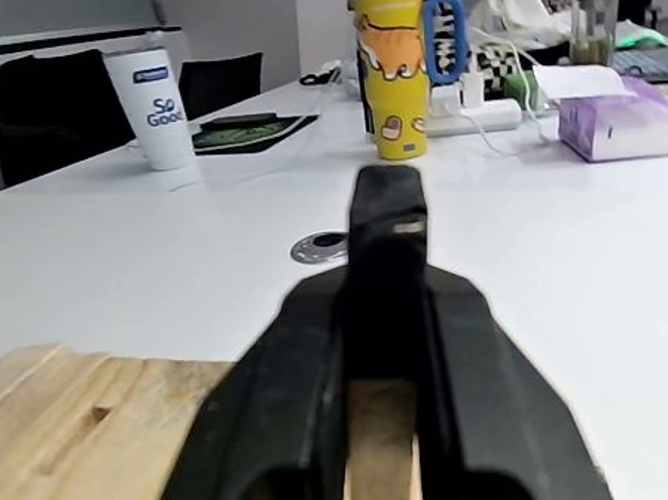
Where along the depth axis is the surface at (142, 401), counting from the camera, in cm? Digits only.
Answer: 19.5
Give me the range from the camera to the wooden bar at (377, 450). Give it in cm. Digits only.
Answer: 8.5
What's the spatial distance between the surface at (79, 305) and the wooden bar at (377, 450), in cm? Digits only.
Answer: 29.7
Estimate the true distance between the surface at (8, 414) and the surface at (478, 259). Give it in cm. Digits only.
Answer: 27.0
How far off is the surface at (79, 305) from whoever took this picture, in cm? Digits only.
Answer: 32.2
please estimate depth for the surface at (478, 259)
Give it in cm. Digits only.
Answer: 31.1
Say how far the surface at (214, 252) is from the surface at (331, 133). Give it in cm. Digits only.
Answer: 41.5
what depth is the surface at (360, 457) at
Give it in cm. Digits only.
Answer: 8.6
